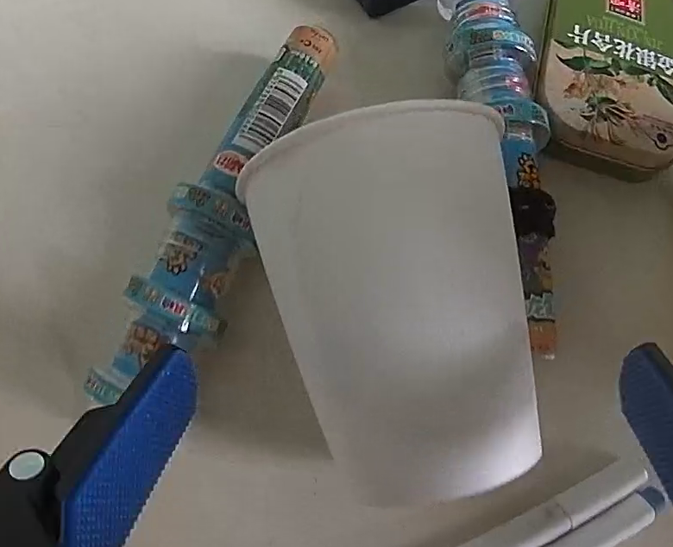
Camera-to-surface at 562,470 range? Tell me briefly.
The camera depth at the surface at 562,470 is 0.153 m.

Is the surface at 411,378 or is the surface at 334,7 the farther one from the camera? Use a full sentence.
Given the surface at 411,378 and the surface at 334,7, the farther one from the lens is the surface at 334,7.

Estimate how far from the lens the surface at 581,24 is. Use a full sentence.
Relative to the camera, the surface at 581,24 sits at a depth of 0.167 m.

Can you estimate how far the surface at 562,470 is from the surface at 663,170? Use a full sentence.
The actual distance between the surface at 663,170 and the surface at 562,470 is close to 0.112 m.

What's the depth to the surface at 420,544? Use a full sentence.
From the look of it, the surface at 420,544 is 0.151 m from the camera.

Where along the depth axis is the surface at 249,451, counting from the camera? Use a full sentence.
Seen from the camera, the surface at 249,451 lies at a depth of 0.162 m.

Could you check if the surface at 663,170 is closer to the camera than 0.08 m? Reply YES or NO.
NO

